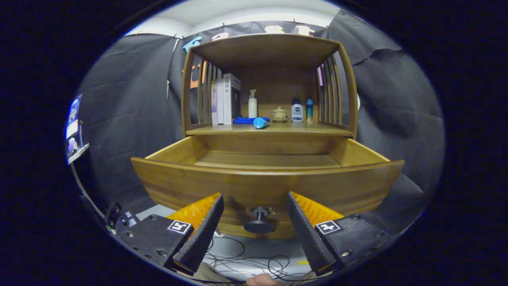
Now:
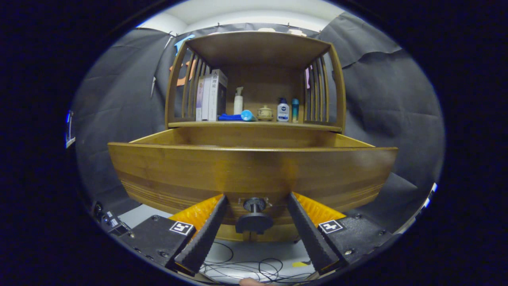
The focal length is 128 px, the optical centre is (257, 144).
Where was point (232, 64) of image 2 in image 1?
[243, 66]
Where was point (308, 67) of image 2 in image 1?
[320, 66]
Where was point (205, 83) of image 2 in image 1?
[218, 88]
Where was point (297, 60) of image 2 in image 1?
[308, 60]
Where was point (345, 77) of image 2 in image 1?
[358, 75]
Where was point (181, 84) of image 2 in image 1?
[195, 86]
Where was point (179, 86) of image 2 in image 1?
[193, 89]
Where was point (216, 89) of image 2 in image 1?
[229, 94]
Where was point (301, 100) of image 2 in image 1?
[315, 100]
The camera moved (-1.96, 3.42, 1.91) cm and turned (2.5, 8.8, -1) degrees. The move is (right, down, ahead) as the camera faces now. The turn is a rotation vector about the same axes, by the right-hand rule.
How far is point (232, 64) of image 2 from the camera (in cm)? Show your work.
Match in image 1: (243, 66)
Lens distortion: too large to triangulate
Depth by eye: about 56.1 cm
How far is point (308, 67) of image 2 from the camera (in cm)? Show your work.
Match in image 1: (320, 66)
Lens distortion: too large to triangulate
Depth by eye: about 50.2 cm
